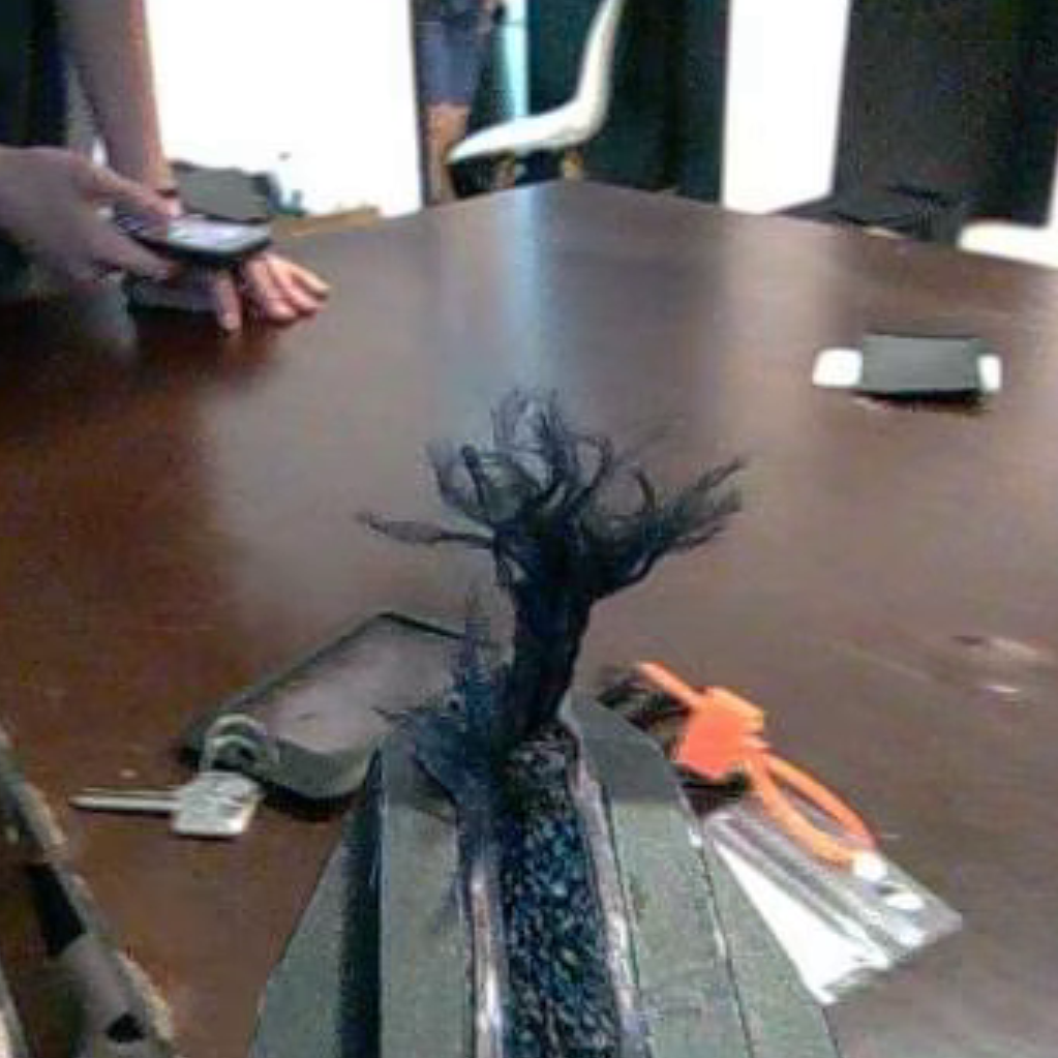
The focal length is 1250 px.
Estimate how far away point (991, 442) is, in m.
0.537
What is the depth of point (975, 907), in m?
0.294
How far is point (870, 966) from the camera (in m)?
0.278
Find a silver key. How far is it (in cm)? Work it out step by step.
Pixel: (212, 805)
Edge pixels: (72, 803), (259, 803)
Span in the image = 259 - 72 = 187 px
Real span ≈ 5.5 cm
Depth = focal length * real span / span in the image = 1250 * 5.5 / 187 = 36.8 cm
